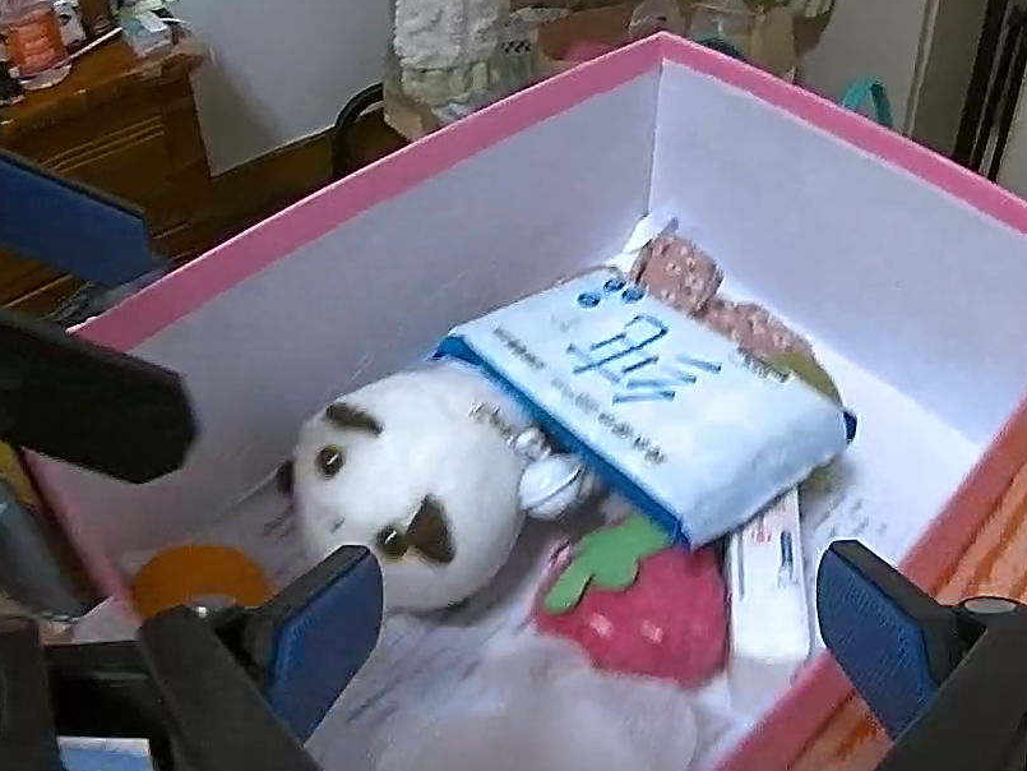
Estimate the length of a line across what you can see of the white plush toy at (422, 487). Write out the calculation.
True size: about 7.2 cm
Opposite edges: (341, 396), (499, 573)
Apparent size = sqrt((499 - 341)^2 + (573 - 396)^2) = 237 px
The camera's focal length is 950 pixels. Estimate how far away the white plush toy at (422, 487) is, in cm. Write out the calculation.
Depth = focal length * true size / apparent size = 950 * 7.2 / 237 = 28.9 cm
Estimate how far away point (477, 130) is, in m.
0.33
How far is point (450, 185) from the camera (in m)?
0.33
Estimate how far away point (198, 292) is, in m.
0.27
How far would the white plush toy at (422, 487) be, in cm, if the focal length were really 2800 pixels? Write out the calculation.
Depth = focal length * true size / apparent size = 2800 * 7.2 / 237 = 85.1 cm
